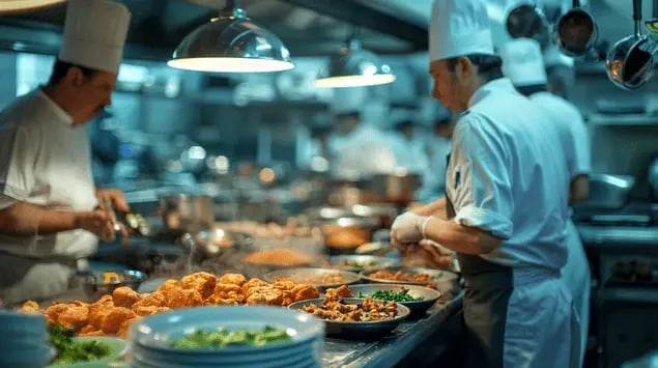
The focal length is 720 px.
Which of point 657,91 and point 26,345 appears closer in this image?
point 26,345

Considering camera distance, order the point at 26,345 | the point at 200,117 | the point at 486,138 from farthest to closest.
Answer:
the point at 200,117
the point at 486,138
the point at 26,345

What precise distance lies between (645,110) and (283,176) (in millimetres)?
5383

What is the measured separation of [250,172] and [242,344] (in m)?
6.90

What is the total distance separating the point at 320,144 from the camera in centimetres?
1088

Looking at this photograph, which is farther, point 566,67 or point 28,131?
point 566,67

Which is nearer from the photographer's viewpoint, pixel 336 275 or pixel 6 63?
pixel 336 275

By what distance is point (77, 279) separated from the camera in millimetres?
3215

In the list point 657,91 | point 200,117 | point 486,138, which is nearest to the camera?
point 486,138

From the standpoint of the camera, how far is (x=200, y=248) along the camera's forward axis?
3729 mm

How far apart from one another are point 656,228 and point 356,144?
177 inches

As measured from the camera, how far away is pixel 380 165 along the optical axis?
9.13 metres

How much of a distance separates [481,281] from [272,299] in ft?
3.28

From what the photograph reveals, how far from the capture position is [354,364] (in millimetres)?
2162

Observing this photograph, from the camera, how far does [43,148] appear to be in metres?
3.46

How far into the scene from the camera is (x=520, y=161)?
2957 mm

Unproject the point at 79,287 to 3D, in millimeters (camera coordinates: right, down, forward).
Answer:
(-1078, 447, 3125)

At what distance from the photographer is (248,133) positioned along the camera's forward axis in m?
12.0

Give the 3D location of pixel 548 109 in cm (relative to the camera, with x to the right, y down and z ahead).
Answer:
(144, -49, 474)

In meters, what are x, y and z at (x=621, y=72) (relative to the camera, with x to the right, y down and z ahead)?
(1.56, -0.60, 3.87)

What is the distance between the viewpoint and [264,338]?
1.73 metres

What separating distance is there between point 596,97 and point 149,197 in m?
3.90

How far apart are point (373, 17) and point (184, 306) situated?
2.63 m
